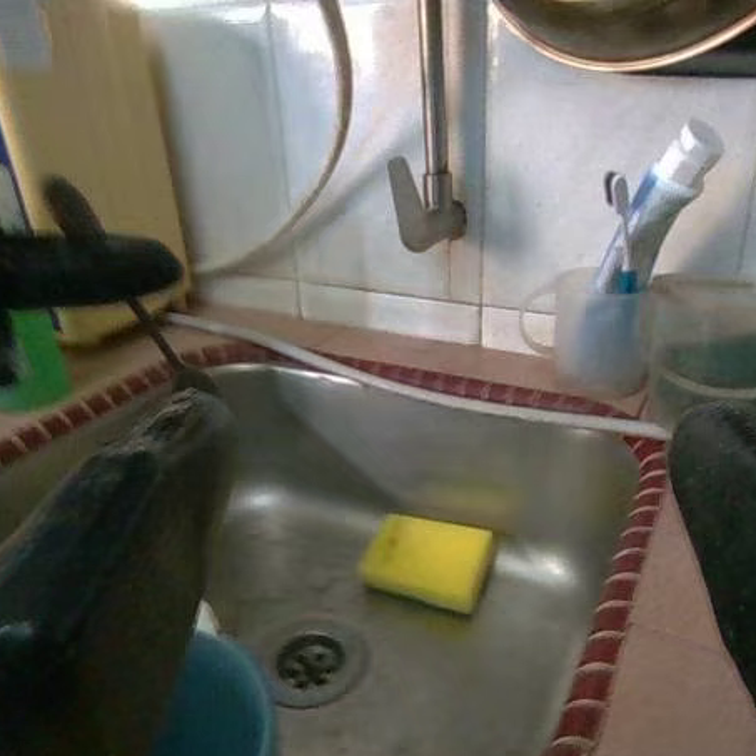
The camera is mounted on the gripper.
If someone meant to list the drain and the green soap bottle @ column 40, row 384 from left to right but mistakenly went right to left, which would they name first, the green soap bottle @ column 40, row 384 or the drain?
The drain.
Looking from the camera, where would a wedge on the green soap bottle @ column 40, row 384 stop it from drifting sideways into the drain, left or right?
Right.
